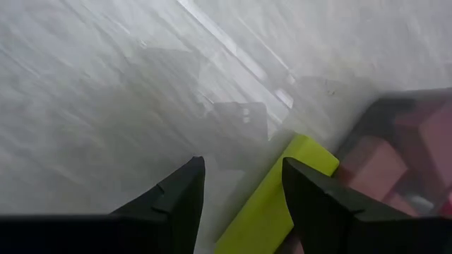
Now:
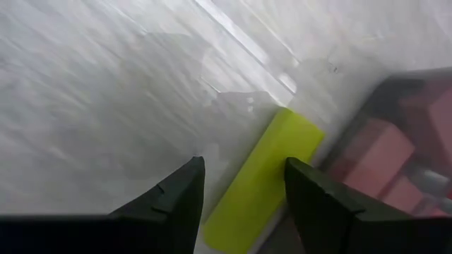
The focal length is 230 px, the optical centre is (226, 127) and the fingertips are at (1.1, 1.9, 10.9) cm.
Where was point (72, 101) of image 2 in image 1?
[78, 119]
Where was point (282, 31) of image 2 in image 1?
[278, 49]
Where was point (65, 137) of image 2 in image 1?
[69, 155]
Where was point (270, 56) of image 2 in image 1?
[266, 71]
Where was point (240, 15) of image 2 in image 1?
[237, 32]
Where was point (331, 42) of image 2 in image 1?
[325, 61]
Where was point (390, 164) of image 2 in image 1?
[385, 180]
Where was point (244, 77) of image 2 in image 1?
[241, 91]
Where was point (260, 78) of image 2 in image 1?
[257, 92]
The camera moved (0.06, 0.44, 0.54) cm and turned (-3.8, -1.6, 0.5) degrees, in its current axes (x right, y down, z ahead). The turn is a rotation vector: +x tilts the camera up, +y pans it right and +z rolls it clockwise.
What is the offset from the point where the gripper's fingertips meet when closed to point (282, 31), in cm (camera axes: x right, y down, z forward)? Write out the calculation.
Match in image 1: (278, 49)
Lens distortion: small
Corrected for the turn = (278, 49) rotated by (3.8, 1.6, -0.5) degrees = (285, 30)
Parallax in x = 285 − 282 = 3 px, too small to triangulate
Depth by eye ≈ 10.9 cm
Right of the camera = (x − centre x) × depth ÷ focal length = (282 − 226) × 10.9 ÷ 230 = 2.7 cm
Down from the camera = (y − centre y) × depth ÷ focal length = (31 − 127) × 10.9 ÷ 230 = -4.5 cm
From the fingertips = (right, down, depth) − fingertips = (2.7, -4.5, 10.9) − (1.1, 1.9, 10.9) = (1.6, -6.4, 0.0) cm
Would closing now pinch that exact spot? no
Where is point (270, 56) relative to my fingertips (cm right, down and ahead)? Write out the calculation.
Match in image 1: (266, 71)
Lens distortion: too large to triangulate
Depth by eye ≈ 11.0 cm
Right of the camera = (x − centre x) × depth ÷ focal length = (270 − 226) × 11.0 ÷ 230 = 2.1 cm
Down from the camera = (y − centre y) × depth ÷ focal length = (56 − 127) × 11.0 ÷ 230 = -3.4 cm
From the fingertips = (right, down, depth) − fingertips = (2.1, -3.4, 11.0) − (1.1, 1.9, 10.9) = (1.0, -5.3, 0.1) cm
Would closing now pinch that exact spot? no
